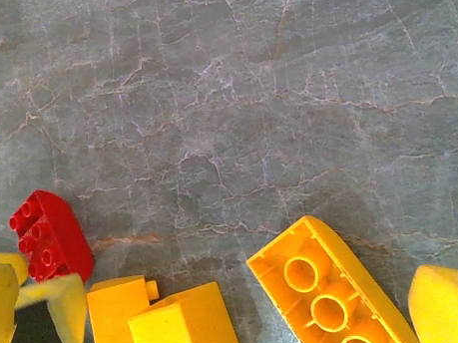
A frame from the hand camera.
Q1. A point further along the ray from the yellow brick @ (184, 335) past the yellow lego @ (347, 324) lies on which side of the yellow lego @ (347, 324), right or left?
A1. right

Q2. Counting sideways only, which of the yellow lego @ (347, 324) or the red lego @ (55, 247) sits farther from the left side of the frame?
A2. the yellow lego

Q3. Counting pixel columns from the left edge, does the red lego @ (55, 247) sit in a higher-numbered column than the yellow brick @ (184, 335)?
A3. no

